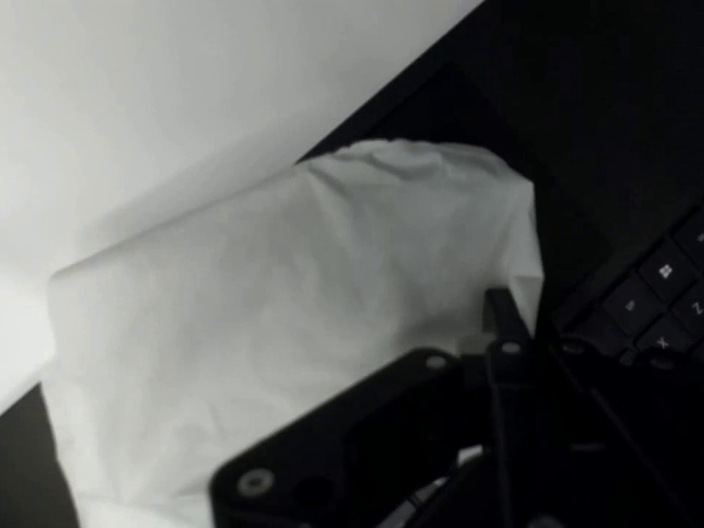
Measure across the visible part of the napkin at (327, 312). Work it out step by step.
Physical span ≈ 15.9 cm
Opposite edges: (54, 433), (535, 221)
Apparent span = √((535 − 54)² + (433 − 221)²) = 526 px
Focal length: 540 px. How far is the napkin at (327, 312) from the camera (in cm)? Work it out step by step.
Depth = focal length × physical span ÷ apparent span = 540 × 15.9 ÷ 526 = 16.3 cm
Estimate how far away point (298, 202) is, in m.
0.166
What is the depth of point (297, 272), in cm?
16.6
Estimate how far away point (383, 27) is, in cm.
19.1
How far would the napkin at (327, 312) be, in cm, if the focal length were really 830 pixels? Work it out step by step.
Depth = focal length × physical span ÷ apparent span = 830 × 15.9 ÷ 526 = 25.1 cm
